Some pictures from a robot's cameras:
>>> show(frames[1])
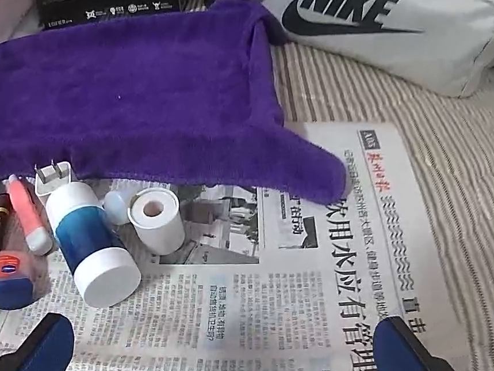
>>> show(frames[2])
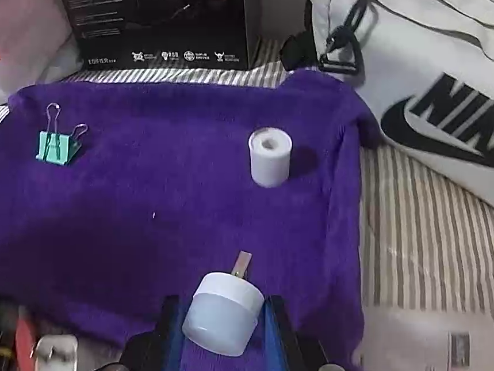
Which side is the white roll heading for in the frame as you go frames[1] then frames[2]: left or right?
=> right
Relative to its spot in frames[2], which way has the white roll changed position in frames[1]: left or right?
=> left
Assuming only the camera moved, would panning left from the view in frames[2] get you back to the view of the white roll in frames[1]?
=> no
